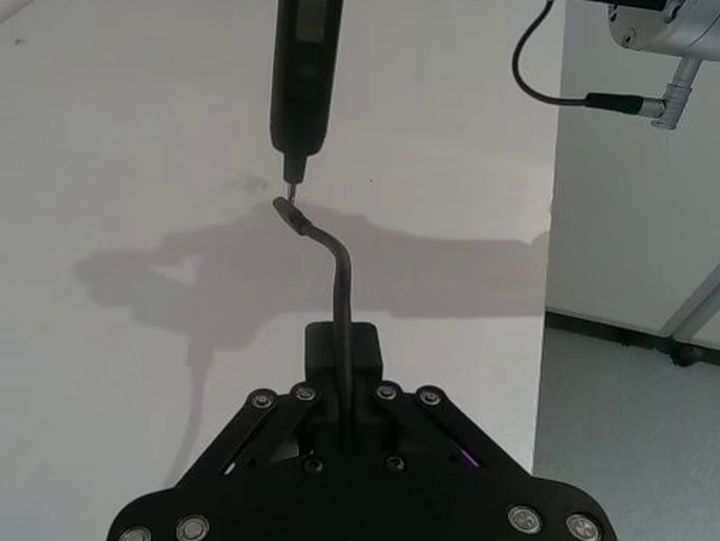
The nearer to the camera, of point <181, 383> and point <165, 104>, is point <181, 383>.
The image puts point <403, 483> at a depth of 0.110 m.
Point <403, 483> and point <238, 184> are 0.341 m apart.
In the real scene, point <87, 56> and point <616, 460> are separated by 1.126 m, point to point.
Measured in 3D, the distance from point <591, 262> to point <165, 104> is 0.948 m.
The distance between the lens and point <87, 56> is 0.512 m.
